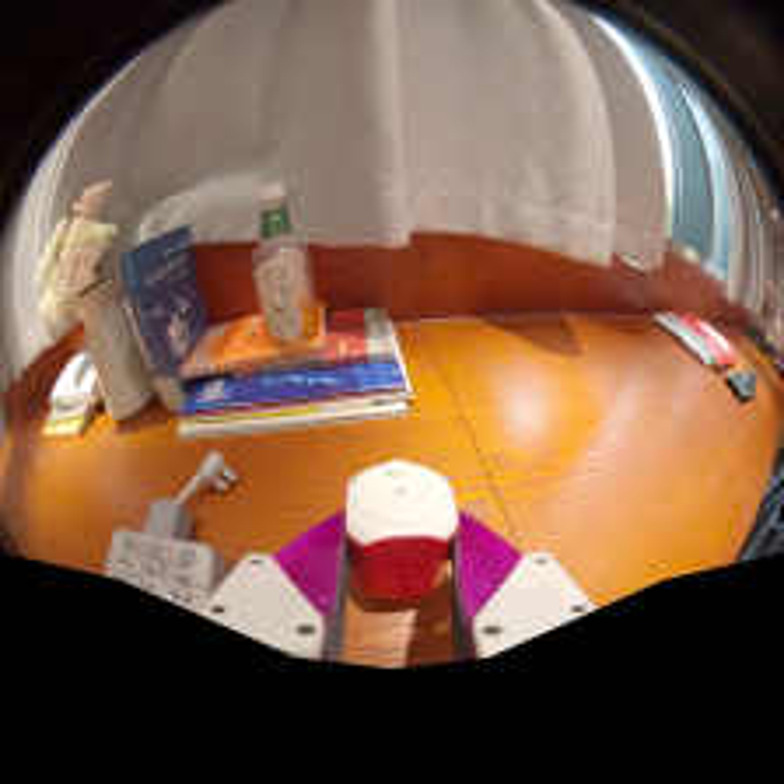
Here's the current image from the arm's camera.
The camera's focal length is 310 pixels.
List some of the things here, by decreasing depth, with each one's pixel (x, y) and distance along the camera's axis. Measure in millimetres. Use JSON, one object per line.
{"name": "orange book", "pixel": [243, 341], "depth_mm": 395}
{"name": "blue book", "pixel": [386, 376], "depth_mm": 359}
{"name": "blue book", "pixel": [166, 309], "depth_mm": 315}
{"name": "clear glass bottle", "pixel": [281, 267], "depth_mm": 301}
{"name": "white power strip", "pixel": [537, 596], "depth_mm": 70}
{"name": "white power strip", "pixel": [257, 600], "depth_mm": 69}

